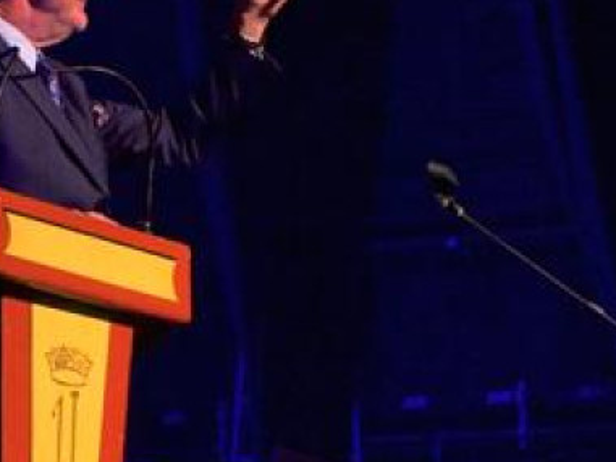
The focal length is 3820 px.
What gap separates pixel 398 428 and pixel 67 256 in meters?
11.7

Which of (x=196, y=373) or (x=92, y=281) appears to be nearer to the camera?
(x=92, y=281)

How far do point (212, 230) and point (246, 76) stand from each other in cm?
889

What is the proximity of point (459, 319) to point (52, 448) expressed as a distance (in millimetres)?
12750

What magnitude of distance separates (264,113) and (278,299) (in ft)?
2.45

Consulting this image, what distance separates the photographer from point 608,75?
14.5 metres

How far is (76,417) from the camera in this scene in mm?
4276

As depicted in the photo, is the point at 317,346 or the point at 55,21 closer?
the point at 55,21

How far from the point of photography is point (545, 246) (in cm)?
1682

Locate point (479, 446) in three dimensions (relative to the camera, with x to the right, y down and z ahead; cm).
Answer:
(71, 90, 1593)

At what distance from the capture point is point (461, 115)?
1764 centimetres

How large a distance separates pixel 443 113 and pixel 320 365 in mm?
2916

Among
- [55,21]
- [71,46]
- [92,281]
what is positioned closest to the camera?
[92,281]

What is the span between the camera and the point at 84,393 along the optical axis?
431cm

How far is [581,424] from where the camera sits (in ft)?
51.4

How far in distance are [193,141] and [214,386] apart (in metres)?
9.13

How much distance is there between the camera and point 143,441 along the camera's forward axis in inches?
582

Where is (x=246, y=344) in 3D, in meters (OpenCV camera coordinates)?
(-0.24, 0.44, 14.85)

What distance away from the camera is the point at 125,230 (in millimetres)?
4382

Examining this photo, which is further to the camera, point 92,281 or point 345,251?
point 345,251

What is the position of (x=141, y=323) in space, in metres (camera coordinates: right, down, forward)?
(-0.20, 0.11, 4.54)

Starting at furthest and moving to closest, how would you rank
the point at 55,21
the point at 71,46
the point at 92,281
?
the point at 71,46, the point at 55,21, the point at 92,281

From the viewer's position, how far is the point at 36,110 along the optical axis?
5.25 m
